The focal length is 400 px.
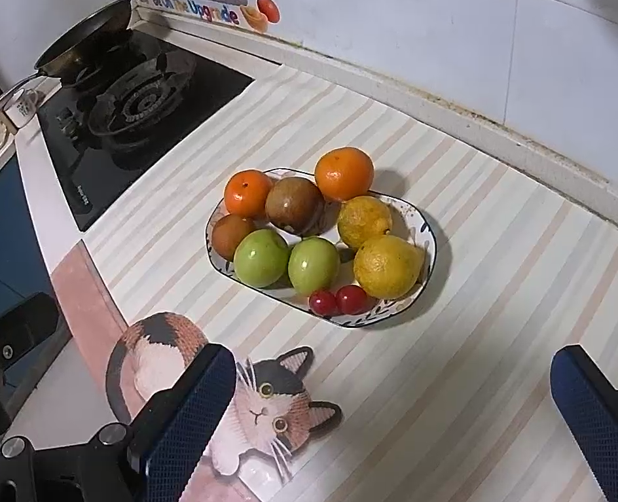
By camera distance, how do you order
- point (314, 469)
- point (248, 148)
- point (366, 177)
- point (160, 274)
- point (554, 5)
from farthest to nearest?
point (248, 148) → point (160, 274) → point (366, 177) → point (314, 469) → point (554, 5)

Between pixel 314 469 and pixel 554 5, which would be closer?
pixel 554 5

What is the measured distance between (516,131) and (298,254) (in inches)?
11.48

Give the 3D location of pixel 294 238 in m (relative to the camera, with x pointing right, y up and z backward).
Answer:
(-0.016, 0.014, -0.471)

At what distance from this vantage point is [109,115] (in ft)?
2.357

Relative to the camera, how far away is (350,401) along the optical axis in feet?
1.207

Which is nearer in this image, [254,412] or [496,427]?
[496,427]

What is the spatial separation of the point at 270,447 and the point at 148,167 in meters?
0.480

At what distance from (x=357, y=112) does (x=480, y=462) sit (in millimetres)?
482

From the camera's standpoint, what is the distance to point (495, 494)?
0.284 metres

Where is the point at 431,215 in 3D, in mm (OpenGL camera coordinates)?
(138, 40, -446)

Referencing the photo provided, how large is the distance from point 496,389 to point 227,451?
27.3cm

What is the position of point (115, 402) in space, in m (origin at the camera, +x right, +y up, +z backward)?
(-0.246, -0.183, -0.435)

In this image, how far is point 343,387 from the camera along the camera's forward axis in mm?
377

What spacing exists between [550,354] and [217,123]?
1.918 ft

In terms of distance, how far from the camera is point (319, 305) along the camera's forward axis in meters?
0.383

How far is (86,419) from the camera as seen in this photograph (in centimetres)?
130.7

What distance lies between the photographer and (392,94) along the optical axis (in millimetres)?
530

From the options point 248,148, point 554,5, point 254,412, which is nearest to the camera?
point 554,5

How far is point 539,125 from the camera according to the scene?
38.4 cm

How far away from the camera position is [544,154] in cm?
39.7

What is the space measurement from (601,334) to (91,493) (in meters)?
0.424

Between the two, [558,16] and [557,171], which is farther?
[557,171]
